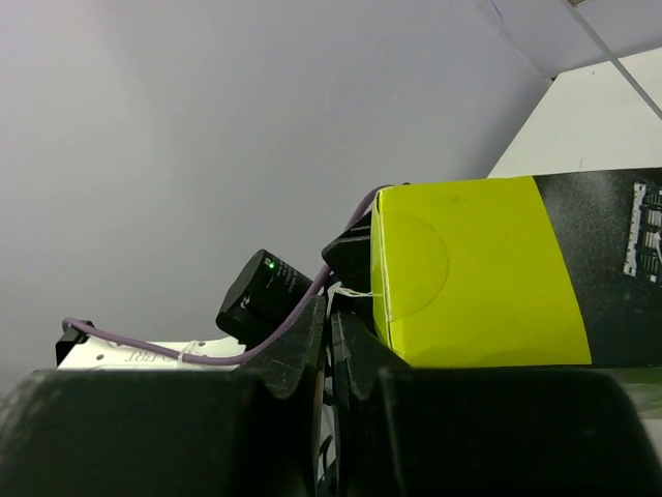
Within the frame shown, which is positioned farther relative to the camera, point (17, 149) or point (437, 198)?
point (17, 149)

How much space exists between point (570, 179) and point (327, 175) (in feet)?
2.05

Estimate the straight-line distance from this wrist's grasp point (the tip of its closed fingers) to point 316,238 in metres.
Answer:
0.61

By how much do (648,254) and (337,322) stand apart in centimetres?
8.4

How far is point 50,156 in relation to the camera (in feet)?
2.08

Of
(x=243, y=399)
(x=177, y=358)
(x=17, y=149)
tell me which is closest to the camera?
(x=243, y=399)

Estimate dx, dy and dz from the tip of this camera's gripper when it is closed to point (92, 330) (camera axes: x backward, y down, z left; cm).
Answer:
(-26.1, 6.6, 23.7)

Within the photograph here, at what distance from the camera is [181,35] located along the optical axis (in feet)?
2.07

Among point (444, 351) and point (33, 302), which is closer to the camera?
point (444, 351)

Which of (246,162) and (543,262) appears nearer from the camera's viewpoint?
(543,262)

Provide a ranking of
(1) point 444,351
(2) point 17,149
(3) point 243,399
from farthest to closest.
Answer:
(2) point 17,149, (1) point 444,351, (3) point 243,399

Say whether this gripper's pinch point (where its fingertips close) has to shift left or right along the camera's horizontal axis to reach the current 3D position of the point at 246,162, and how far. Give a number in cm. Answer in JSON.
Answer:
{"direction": "left", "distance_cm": 13.8}

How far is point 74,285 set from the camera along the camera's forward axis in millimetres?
688

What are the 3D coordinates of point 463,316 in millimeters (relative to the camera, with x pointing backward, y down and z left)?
(-99, 17, -33)

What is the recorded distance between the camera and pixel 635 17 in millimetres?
549

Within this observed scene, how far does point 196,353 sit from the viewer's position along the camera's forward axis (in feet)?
1.22

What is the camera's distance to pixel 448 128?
2.480ft

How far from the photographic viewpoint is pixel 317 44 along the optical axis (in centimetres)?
67.5

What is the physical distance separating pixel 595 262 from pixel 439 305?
0.142 feet

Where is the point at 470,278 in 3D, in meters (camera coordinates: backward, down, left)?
(-0.104, 0.008, -0.036)

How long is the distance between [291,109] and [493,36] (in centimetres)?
39.4

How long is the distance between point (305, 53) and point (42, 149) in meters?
0.45

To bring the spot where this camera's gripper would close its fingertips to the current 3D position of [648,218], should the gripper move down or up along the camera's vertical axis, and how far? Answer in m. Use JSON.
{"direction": "up", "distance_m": 0.027}

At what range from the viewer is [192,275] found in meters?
0.72

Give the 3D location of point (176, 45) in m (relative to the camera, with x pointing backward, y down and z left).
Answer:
(-0.634, -0.317, 0.239)

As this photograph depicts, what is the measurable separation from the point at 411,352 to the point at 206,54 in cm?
67.7

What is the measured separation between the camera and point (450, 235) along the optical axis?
111 mm
